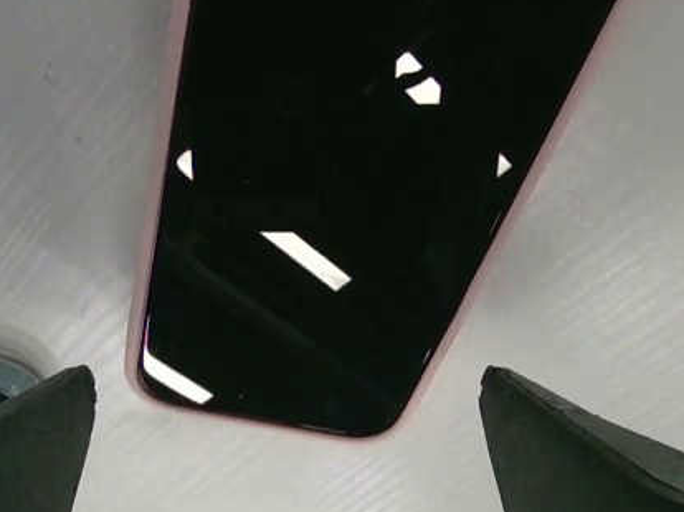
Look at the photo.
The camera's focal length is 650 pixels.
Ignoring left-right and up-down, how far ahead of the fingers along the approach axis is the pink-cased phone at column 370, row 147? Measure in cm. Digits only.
2.2
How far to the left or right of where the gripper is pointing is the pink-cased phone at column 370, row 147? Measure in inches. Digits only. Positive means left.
-0.7
